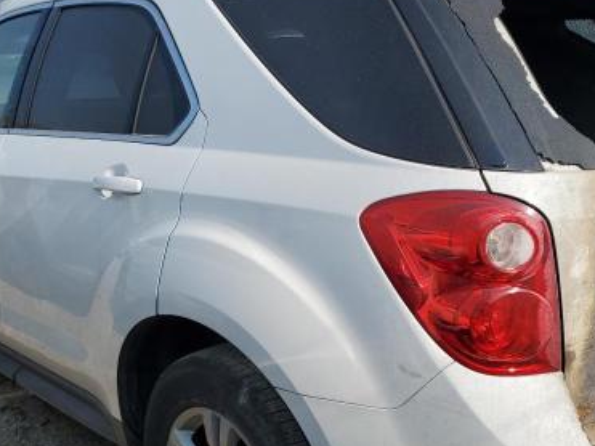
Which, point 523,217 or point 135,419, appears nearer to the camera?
point 523,217

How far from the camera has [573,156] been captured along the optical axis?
177cm

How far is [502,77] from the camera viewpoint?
1822 mm

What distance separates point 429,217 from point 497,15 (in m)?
0.56

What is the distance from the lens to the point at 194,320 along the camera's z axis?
7.03ft

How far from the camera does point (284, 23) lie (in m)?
2.17

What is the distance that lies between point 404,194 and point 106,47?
1.46 metres

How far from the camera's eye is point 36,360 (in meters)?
3.09

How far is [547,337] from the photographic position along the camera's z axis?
1.69m

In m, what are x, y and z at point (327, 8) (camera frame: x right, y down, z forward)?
(0.08, -0.53, 2.09)

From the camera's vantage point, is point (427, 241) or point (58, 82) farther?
point (58, 82)

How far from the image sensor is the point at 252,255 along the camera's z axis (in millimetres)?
1997

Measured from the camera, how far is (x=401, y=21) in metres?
1.92

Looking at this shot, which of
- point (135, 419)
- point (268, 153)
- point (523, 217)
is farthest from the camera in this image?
point (135, 419)

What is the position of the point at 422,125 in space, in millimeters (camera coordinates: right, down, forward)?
(276, -212, 1808)

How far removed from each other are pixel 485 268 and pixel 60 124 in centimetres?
182

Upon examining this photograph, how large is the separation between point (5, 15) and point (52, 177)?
111cm

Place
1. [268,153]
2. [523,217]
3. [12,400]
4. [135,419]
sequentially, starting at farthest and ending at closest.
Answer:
1. [12,400]
2. [135,419]
3. [268,153]
4. [523,217]

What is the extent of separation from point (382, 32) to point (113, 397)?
1.45m

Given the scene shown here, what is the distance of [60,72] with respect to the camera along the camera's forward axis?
121 inches

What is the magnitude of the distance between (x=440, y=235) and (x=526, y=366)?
0.33 meters

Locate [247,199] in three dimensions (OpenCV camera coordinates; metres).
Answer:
(-0.12, -0.06, 2.06)

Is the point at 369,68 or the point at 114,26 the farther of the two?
the point at 114,26
